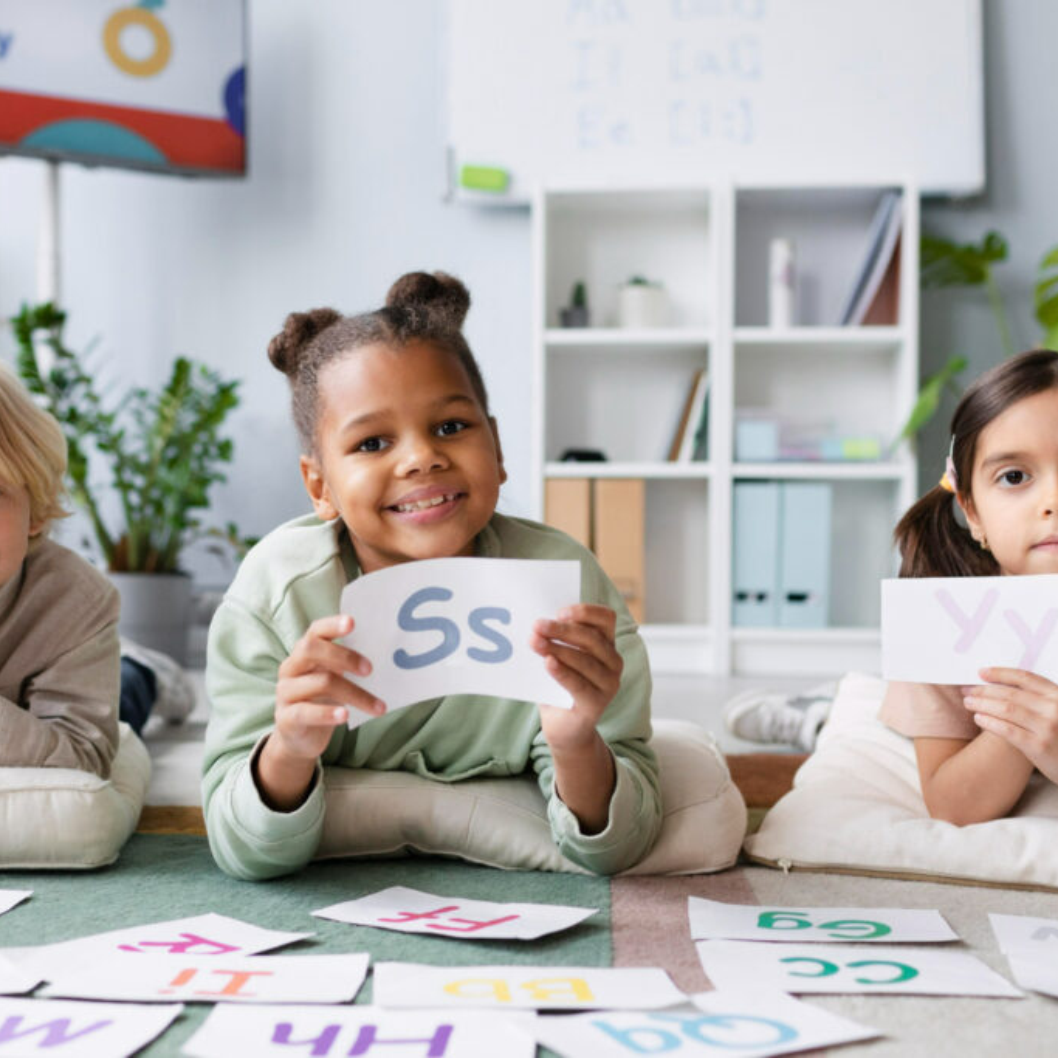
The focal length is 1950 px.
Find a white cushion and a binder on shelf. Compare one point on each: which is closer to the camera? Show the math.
White cushion: at (525, 812), depth ≈ 183.7 cm
Binder on shelf: at (804, 553), depth ≈ 368.0 cm
Compare the depths: 183.7 < 368.0
Closer to the camera: white cushion
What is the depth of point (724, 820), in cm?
185.5
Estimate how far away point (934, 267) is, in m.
3.766
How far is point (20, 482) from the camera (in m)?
1.938
